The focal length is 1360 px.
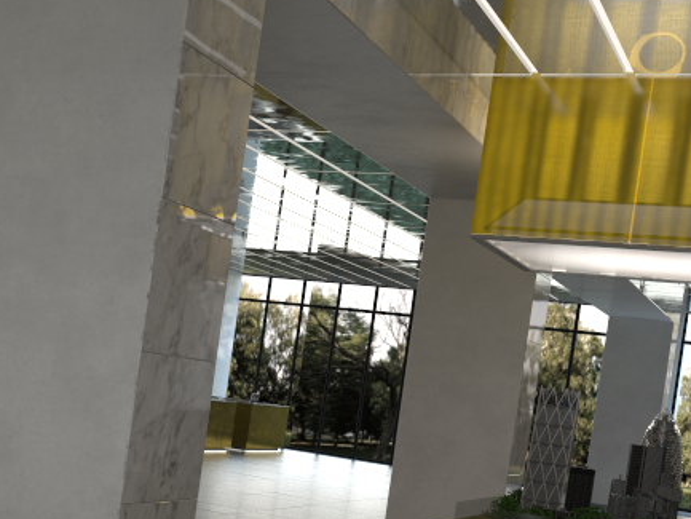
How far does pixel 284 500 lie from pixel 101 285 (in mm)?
19059

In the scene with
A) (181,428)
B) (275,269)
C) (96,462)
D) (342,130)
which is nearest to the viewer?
(96,462)

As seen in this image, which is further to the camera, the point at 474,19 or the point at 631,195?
the point at 631,195

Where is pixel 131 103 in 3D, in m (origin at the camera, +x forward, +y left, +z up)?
(9.13, 1.33, 1.04)

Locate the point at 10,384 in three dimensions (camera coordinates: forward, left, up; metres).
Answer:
(9.13, 2.16, -0.82)

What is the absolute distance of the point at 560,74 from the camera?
1644 centimetres

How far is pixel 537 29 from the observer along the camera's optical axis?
1456 cm

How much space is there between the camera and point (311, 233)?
3477cm

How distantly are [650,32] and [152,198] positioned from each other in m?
6.86

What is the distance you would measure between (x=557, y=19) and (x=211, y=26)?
17.7 ft

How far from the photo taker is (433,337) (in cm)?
2253

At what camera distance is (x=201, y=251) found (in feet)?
31.9

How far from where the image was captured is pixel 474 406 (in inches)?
876

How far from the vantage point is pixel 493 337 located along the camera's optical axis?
22.3 meters

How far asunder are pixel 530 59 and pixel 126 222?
765cm

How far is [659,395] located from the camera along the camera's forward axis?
43.7 meters

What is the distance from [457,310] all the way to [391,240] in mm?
12066

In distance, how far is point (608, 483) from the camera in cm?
4371

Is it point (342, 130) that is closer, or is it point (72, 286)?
point (72, 286)

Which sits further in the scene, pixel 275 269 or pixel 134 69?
pixel 275 269

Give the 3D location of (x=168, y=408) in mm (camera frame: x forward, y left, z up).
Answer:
(9427, 1132, -994)

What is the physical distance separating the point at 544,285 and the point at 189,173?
560 inches

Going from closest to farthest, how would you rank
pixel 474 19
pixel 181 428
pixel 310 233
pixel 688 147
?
pixel 181 428 → pixel 474 19 → pixel 688 147 → pixel 310 233
